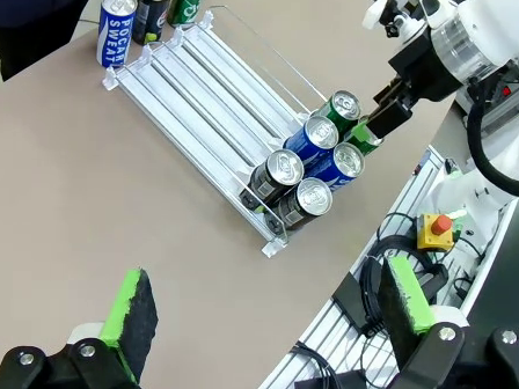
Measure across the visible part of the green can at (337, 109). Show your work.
True size ≈ 5.4 cm
Endpoints: (328, 99), (353, 126)
Apparent size = √((353 - 328)² + (126 - 99)²) = 37 px
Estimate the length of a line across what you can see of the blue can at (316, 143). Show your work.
True size ≈ 4.7 cm
Endpoints: (301, 128), (326, 153)
Apparent size = √((326 - 301)² + (153 - 128)²) = 35 px
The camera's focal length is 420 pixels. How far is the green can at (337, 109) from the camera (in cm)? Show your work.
Depth = focal length × true size / apparent size = 420 × 5.4 / 37 = 61.3 cm
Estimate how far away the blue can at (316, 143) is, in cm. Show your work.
Depth = focal length × true size / apparent size = 420 × 4.7 / 35 = 56.4 cm
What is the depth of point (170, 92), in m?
0.675
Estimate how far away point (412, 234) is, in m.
0.913
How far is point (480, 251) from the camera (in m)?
0.918
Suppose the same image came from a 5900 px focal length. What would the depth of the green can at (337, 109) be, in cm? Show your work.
Depth = focal length × true size / apparent size = 5900 × 5.4 / 37 = 861.1 cm
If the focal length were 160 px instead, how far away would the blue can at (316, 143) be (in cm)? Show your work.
Depth = focal length × true size / apparent size = 160 × 4.7 / 35 = 21.5 cm
